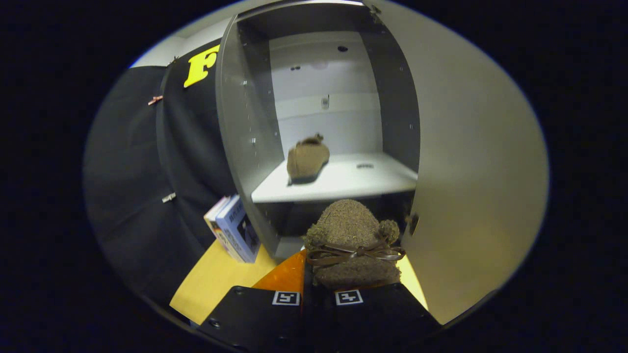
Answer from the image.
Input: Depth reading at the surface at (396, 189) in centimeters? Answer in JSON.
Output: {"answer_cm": 29.6}
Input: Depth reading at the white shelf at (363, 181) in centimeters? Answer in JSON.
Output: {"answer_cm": 32.6}
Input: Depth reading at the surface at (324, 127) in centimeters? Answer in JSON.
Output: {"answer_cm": 49.3}
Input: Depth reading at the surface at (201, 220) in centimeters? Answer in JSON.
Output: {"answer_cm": 84.0}
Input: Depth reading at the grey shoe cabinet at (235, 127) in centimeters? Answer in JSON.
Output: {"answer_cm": 28.8}
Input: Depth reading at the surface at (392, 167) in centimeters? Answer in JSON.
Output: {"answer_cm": 37.6}
